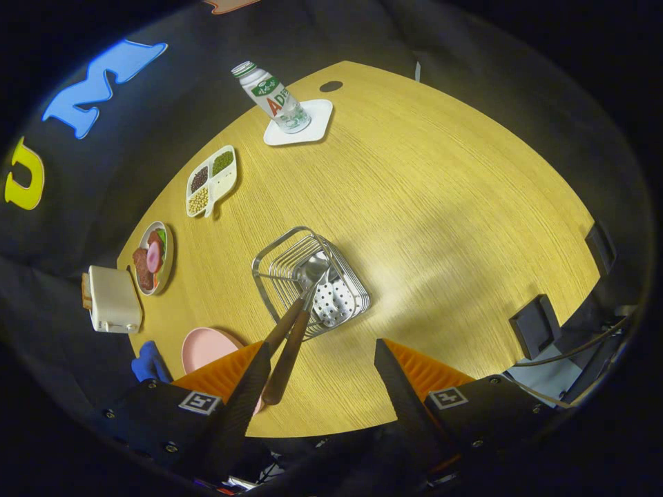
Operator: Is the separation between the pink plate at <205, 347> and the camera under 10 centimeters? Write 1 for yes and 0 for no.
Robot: 0
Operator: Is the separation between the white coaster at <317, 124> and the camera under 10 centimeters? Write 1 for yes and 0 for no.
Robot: 0
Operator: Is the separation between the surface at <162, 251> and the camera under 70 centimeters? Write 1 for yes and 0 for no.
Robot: 1
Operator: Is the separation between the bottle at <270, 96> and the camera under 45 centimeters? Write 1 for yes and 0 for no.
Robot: 1
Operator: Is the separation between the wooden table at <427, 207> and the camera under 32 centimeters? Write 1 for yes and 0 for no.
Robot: 1
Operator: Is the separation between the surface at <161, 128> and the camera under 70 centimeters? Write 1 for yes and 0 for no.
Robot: 1
